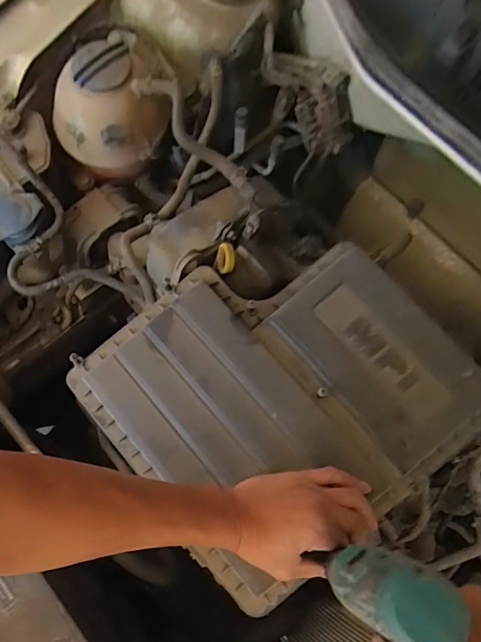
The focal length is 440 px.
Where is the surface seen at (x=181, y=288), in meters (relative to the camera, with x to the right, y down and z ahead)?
(-0.071, -0.029, 0.531)

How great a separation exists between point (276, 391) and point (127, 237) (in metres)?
0.28

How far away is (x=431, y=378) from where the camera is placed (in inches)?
18.68

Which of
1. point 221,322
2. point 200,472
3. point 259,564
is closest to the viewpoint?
point 259,564

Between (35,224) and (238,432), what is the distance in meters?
0.41

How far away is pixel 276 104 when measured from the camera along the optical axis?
0.77 m

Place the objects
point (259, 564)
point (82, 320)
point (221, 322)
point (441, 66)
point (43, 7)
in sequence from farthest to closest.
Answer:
1. point (82, 320)
2. point (43, 7)
3. point (441, 66)
4. point (221, 322)
5. point (259, 564)

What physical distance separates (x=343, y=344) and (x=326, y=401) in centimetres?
6.4

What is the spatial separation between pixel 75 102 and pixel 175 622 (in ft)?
2.74

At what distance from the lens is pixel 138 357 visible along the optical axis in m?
0.49

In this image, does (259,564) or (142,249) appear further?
(142,249)

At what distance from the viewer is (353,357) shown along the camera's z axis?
486mm

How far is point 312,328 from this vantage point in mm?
501

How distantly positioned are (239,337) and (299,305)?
74 mm

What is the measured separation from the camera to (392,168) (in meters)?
0.86

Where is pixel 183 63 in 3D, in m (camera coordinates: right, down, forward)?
(-0.089, -0.341, 0.723)

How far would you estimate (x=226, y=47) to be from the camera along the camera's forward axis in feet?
2.31

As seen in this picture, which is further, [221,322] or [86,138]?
[86,138]

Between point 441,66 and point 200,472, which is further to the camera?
point 441,66

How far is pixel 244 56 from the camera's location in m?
0.71

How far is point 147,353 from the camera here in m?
0.49

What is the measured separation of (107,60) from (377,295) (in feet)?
1.51

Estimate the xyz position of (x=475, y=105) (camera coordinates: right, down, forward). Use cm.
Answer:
(25.6, -22.2, 60.9)
